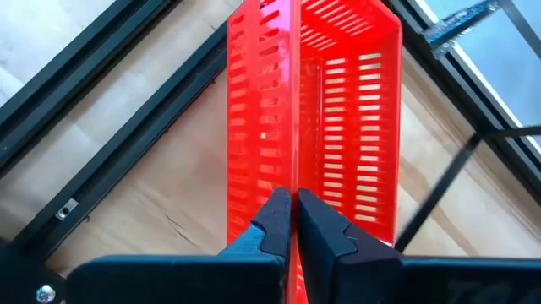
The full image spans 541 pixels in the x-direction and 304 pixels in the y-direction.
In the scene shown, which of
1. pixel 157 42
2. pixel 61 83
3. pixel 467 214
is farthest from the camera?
pixel 467 214

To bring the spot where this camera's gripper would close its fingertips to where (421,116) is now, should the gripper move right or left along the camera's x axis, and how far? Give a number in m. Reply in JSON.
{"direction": "right", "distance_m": 0.129}

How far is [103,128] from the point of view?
187mm

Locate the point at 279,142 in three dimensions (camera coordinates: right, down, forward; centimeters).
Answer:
(0.3, -0.5, 11.4)

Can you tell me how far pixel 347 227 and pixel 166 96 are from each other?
0.157 meters

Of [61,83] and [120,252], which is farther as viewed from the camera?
[120,252]

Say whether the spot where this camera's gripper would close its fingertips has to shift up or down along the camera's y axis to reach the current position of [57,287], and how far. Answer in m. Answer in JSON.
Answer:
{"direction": "down", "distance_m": 0.062}

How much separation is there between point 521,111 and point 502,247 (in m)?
0.155

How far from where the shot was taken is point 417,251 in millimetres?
257

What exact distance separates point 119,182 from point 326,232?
17.3 cm

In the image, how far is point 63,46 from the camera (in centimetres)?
17.8

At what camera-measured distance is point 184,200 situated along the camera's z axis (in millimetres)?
204

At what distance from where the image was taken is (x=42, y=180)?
7.06 inches

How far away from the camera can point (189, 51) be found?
0.199 meters

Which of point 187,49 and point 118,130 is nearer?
point 118,130

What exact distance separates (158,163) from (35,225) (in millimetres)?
79

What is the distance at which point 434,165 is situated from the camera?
25.9cm

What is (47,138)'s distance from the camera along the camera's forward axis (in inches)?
7.04

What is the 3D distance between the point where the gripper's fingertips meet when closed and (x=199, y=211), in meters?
0.120

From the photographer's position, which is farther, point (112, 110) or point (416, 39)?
point (416, 39)

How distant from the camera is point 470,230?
10.73 inches

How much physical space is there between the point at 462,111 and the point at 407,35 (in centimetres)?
9.5

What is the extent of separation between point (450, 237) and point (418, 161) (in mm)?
86

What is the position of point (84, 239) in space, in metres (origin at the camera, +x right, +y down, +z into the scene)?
(-0.130, 0.059, 0.188)

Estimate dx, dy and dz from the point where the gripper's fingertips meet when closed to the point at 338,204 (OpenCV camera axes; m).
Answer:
(0.038, 0.018, 0.091)

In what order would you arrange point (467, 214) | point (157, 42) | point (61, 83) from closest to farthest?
point (61, 83), point (157, 42), point (467, 214)

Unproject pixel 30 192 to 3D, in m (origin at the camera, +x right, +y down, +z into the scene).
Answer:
(-0.159, 0.025, 0.178)
